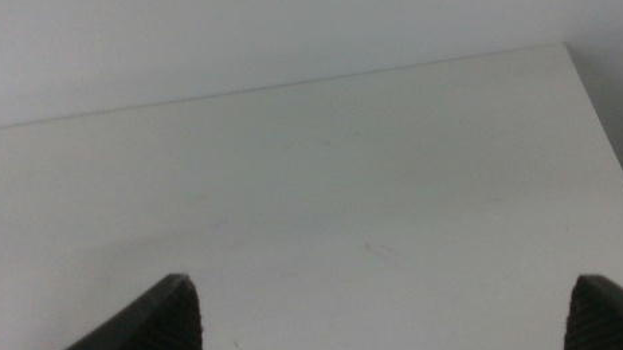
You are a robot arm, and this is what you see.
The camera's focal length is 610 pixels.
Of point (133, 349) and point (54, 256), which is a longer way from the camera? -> Point (54, 256)
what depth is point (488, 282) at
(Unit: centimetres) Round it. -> ~48 cm
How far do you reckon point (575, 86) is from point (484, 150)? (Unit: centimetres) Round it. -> ~13 cm
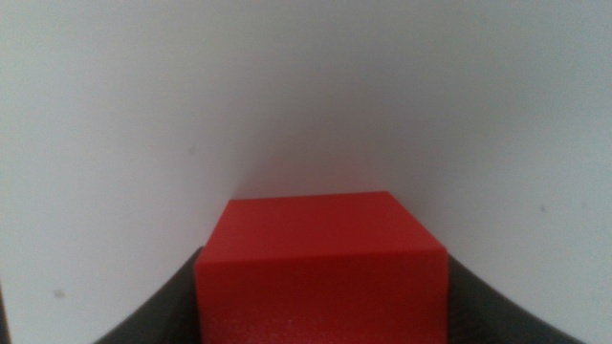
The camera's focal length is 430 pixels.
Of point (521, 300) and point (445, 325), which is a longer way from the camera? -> Point (521, 300)
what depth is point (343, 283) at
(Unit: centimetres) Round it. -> ~9 cm
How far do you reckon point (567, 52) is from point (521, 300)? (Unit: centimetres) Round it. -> ~8 cm
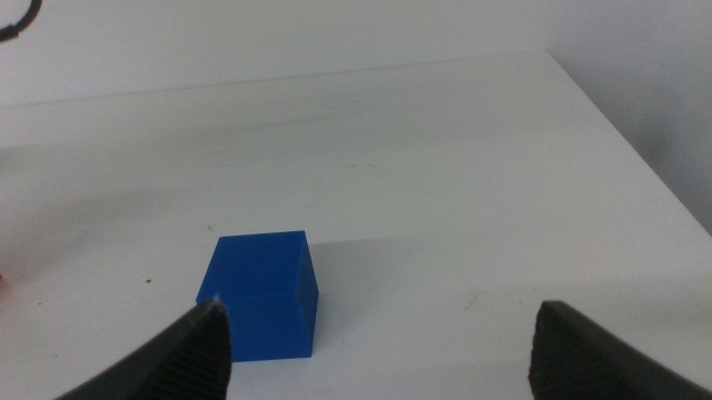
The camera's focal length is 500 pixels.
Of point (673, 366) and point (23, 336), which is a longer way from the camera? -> Point (23, 336)
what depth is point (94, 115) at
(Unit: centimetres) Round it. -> ~62 cm
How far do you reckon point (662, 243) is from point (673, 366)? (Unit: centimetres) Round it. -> ~10 cm
